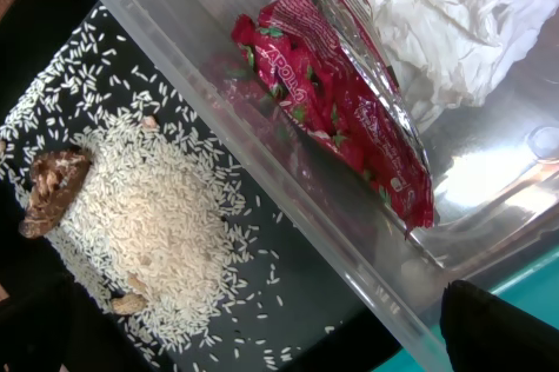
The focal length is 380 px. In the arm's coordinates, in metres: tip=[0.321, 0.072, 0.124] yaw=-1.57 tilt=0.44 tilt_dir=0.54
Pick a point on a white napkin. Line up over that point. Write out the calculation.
White napkin: at (463, 2)
Spot straight below the gripper: (312, 203)
Gap right in the picture: about 0.065 m
Gap up in the picture: about 0.096 m
Picture right, in the arm's axes = (cos(yaw), sin(yaw)) = (cos(-1.57), sin(-1.57)) = (0.001, -1.000)
Picture up, in the arm's axes = (-sin(yaw), cos(yaw)) = (1.000, 0.001)
Move = gap right * picture right + gap up * picture up = 0.065 * (0.001, -1.000) + 0.096 * (1.000, 0.001) = (0.096, -0.065) m
New position = tip + move = (0.321, 0.072) + (0.096, -0.065) = (0.417, 0.007) m
Length of the move = sqrt(0.096^2 + (-0.065)^2) = 0.116 m
Lined up before moving (within 0.02 m)? 0.116 >= 0.02, so no
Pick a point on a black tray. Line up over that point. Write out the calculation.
Black tray: at (54, 1)
Spot straight below the gripper: (312, 203)
Gap right in the picture: about -0.151 m
Gap up in the picture: about 0.115 m
Picture right, in the arm's axes = (cos(yaw), sin(yaw)) = (cos(-1.57), sin(-1.57)) = (0.001, -1.000)
Picture up, in the arm's axes = (-sin(yaw), cos(yaw)) = (1.000, 0.001)
Move = gap right * picture right + gap up * picture up = -0.151 * (0.001, -1.000) + 0.115 * (1.000, 0.001) = (0.115, 0.151) m
New position = tip + move = (0.321, 0.072) + (0.115, 0.151) = (0.436, 0.223) m
Length of the move = sqrt(0.115^2 + 0.151^2) = 0.190 m
Lined up before moving (within 0.02 m)? 0.190 >= 0.02, so no
